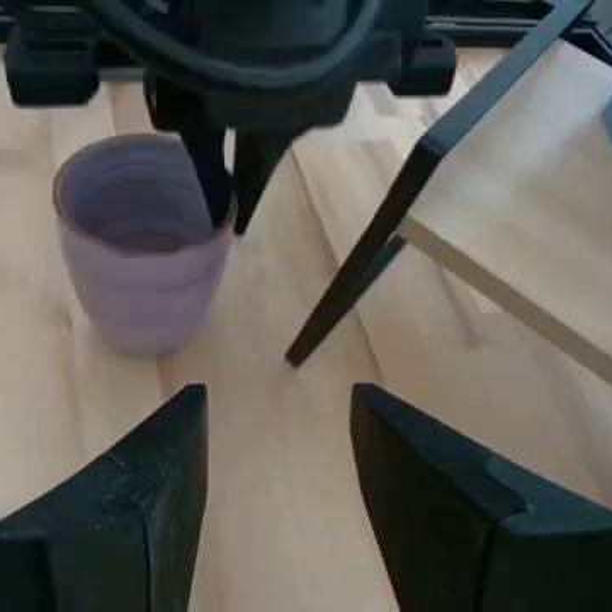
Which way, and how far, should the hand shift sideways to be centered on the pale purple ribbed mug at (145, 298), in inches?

Probably 2.2 in left.

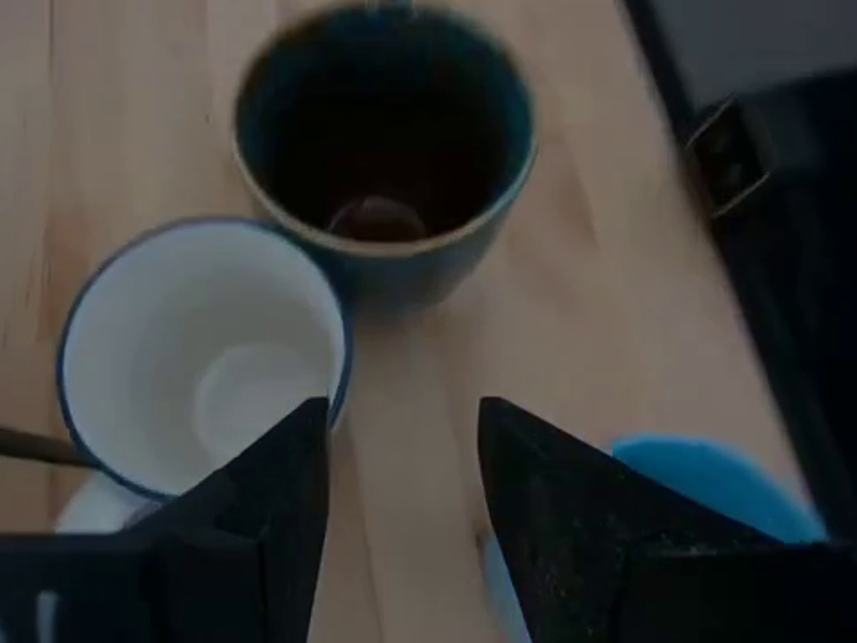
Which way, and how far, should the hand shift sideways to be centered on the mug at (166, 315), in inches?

Probably 2.9 in left.

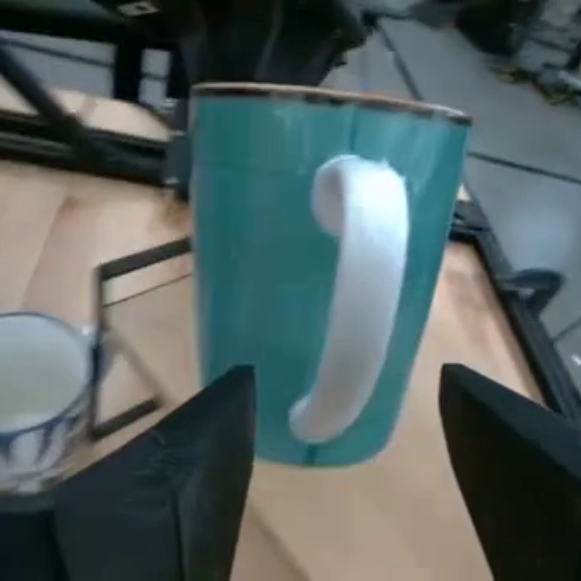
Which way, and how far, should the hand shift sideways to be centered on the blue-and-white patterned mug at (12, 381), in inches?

Probably 7.1 in left.

